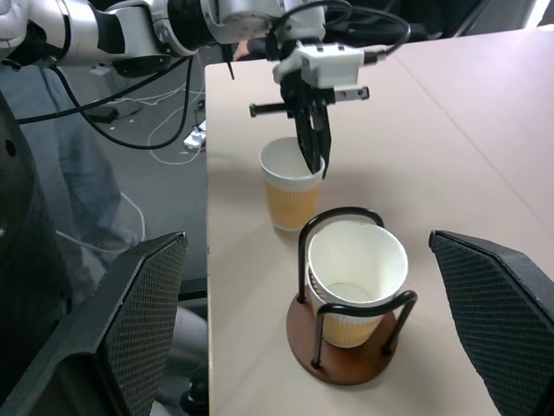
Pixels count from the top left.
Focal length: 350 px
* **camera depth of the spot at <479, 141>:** 51.4 centimeters
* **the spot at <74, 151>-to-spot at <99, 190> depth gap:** 13.9 centimeters
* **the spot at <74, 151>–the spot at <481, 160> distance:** 88.7 centimeters
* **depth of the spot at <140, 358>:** 6.9 centimeters
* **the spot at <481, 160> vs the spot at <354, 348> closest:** The spot at <354, 348>
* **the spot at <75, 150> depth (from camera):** 87.2 centimeters
